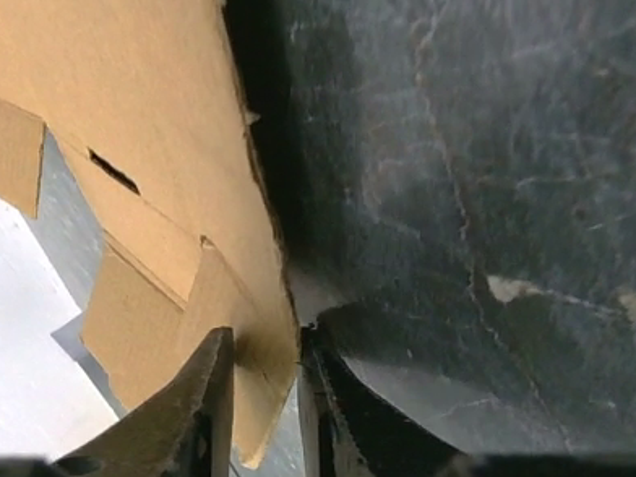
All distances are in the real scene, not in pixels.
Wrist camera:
* **point-to-point distance the spot at <104, 193>–the spot at <424, 283>:** 14.0 centimeters.
* **sensor-to-spot at <614, 151> distance:** 6.3 centimeters.
* **d_depth(the spot at <424, 283>, the spot at <409, 81>):** 2.3 centimeters.
* **distance camera to the spot at <36, 357>:** 52.1 centimeters.
* **range the spot at <409, 81> to the spot at <614, 151>:** 2.5 centimeters.
* **estimated depth of the spot at <104, 193>:** 20.8 centimeters.
* **distance from camera to the spot at <519, 119>:** 6.9 centimeters.
